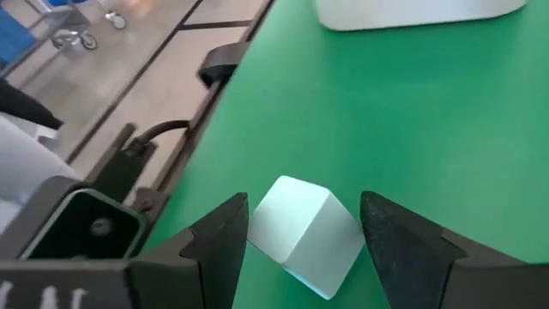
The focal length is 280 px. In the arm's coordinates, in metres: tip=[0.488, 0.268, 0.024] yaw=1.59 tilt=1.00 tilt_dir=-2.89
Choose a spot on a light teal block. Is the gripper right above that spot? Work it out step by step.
Light teal block: pixel (302, 233)
Spot straight below the gripper: (302, 203)
Offset right in the picture ≈ 0.002 m
Offset up in the picture ≈ -0.016 m
Picture right, in the arm's axes = (cos(yaw), sin(yaw)) = (cos(1.59), sin(1.59)) = (-0.019, 1.000)
Picture up, in the arm's axes = (-sin(yaw), cos(yaw)) = (-1.000, -0.019)
Move = offset right * picture right + offset up * picture up = 0.002 * (-0.019, 1.000) + (-0.016) * (-1.000, -0.019) = (0.016, 0.002) m
New position = tip + move = (0.488, 0.268) + (0.016, 0.002) = (0.504, 0.270) m
Length of the move = sqrt(0.016^2 + 0.002^2) = 0.016 m
Lined up (within 0.02 m)? 0.016 < 0.02, so yes
